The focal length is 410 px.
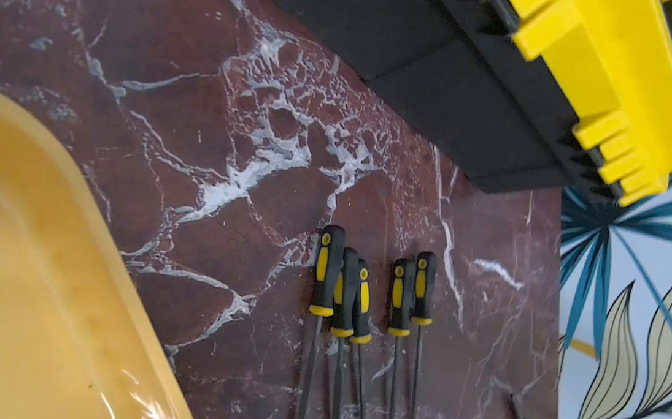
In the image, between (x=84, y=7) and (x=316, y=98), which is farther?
(x=316, y=98)

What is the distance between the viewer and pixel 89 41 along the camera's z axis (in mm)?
209

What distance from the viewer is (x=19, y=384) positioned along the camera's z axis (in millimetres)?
166

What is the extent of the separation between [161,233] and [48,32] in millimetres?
103

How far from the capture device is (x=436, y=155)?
0.424 m

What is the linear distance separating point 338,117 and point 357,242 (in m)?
0.093

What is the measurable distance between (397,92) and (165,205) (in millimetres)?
209

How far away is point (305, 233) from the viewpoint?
29.8cm

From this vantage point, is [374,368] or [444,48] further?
[374,368]

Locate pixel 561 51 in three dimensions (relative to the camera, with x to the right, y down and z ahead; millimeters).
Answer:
(126, -82, 256)

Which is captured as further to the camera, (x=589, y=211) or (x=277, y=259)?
(x=589, y=211)

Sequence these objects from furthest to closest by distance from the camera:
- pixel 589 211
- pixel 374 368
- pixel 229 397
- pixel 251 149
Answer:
pixel 589 211
pixel 374 368
pixel 251 149
pixel 229 397

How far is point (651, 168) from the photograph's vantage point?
341mm

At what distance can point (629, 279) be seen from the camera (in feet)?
2.051

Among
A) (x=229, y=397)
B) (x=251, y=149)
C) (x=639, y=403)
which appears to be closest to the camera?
(x=229, y=397)

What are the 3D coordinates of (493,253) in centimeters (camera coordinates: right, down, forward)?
(18.2, 5.1, 49.6)

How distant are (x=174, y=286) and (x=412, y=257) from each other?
0.227 m

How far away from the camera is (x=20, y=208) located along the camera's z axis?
17.3 cm

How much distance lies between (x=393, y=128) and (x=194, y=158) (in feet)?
0.634

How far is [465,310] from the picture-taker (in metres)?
0.444

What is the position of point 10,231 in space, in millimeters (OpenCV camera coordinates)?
(-144, 9, 171)

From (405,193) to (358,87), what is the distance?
3.85 inches

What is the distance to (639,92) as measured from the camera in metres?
0.291
